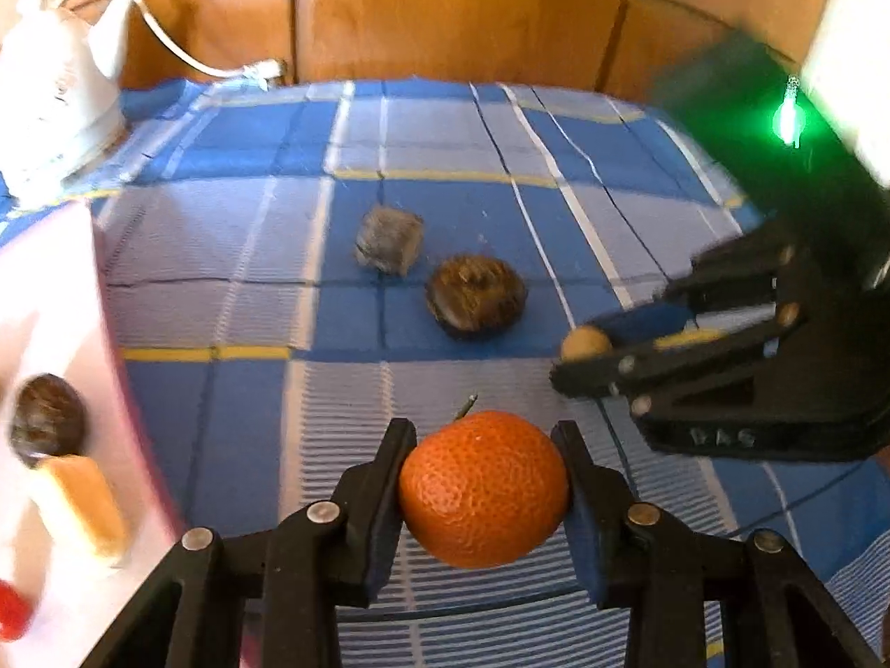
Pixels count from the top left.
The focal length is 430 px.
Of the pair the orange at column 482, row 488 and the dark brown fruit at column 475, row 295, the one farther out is the dark brown fruit.
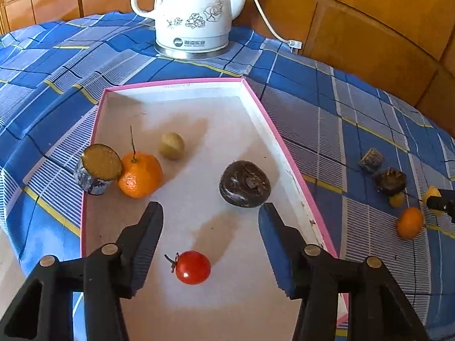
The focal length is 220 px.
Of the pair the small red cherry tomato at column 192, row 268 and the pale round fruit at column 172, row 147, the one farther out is the pale round fruit.
